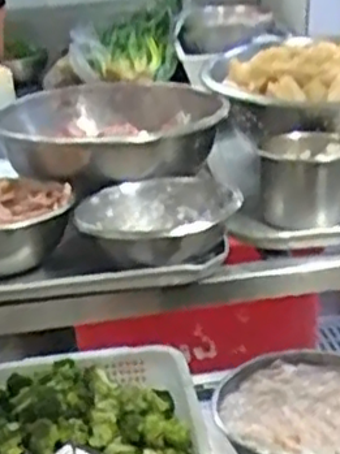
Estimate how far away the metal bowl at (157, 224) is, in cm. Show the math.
Opposite edges: (74, 225), (243, 199)
Physical size: about 17.5 cm
Size in pixels = sqrt((243 - 74)^2 + (225 - 199)^2) = 171 px
Focal length: about 790 px
Distance = focal length * physical size / size in pixels = 790 * 17.5 / 171 = 80.8 cm
